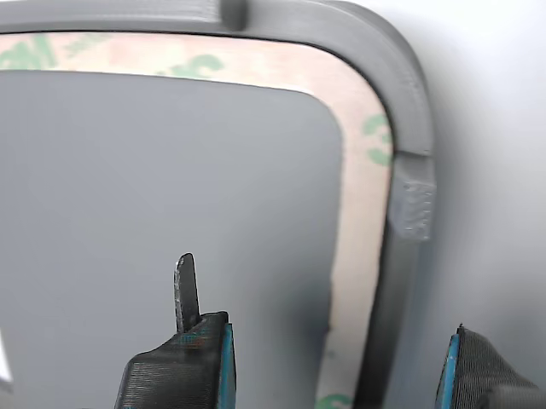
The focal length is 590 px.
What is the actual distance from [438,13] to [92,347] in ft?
0.515

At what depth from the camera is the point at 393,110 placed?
129mm

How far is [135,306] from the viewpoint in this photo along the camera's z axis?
17.3 centimetres

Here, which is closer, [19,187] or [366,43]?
[366,43]

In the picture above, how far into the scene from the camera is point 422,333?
0.211 meters

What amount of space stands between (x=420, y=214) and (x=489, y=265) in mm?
91

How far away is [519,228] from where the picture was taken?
186 millimetres

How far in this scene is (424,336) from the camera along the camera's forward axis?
0.211 metres

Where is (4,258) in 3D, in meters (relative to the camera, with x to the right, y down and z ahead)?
(-0.095, 0.014, 0.180)

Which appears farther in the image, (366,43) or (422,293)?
(422,293)

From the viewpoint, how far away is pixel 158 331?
0.176 metres

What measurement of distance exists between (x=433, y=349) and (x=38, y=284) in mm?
145

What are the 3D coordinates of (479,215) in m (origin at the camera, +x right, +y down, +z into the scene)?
(0.066, -0.001, 0.188)

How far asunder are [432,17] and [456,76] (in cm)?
2.0

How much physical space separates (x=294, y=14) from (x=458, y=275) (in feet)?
0.380

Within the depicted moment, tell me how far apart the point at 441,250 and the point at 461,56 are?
67mm

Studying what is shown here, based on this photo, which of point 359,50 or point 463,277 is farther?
point 463,277

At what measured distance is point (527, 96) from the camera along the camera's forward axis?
0.551 ft

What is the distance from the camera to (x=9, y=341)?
197mm

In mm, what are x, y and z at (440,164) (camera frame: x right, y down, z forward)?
(51, -17, 184)

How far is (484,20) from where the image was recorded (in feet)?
0.530
